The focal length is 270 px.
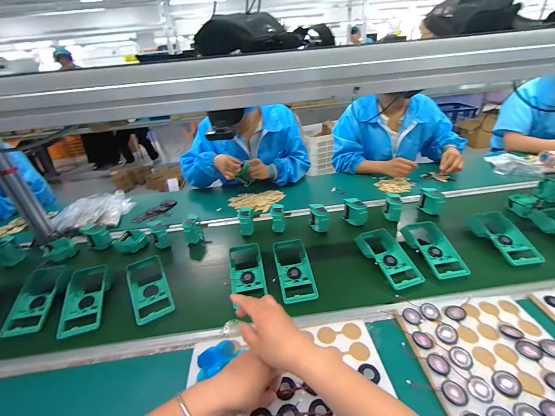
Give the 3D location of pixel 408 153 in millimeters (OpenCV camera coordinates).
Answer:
(600, -249, 1230)

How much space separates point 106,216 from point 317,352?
94.8cm

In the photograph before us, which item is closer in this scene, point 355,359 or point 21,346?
point 355,359

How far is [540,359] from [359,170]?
88.4 cm

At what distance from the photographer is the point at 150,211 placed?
1.049 meters

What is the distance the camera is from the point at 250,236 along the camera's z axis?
870 millimetres

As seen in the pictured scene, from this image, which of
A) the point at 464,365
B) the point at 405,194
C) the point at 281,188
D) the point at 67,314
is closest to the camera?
the point at 464,365

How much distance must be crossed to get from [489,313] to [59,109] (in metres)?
0.795

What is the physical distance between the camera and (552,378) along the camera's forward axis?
1.394 ft

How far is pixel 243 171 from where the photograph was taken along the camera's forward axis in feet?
3.480

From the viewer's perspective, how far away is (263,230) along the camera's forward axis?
2.918 ft

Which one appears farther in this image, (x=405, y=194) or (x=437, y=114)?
(x=437, y=114)

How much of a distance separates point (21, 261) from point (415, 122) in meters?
1.547

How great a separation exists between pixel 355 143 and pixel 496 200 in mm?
581

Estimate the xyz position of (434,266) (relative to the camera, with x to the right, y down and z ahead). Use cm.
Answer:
(38.7, 14.4, 66.0)

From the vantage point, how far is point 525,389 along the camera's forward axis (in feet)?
1.372

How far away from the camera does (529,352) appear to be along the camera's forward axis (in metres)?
0.457

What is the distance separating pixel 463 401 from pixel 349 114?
3.660 feet

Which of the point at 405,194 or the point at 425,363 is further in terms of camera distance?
the point at 405,194

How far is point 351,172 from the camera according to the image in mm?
1246

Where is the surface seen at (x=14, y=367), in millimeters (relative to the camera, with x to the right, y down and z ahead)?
(-517, 314, 528)

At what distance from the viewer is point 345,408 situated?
0.307 m

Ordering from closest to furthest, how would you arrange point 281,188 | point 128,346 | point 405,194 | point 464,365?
point 464,365, point 128,346, point 405,194, point 281,188
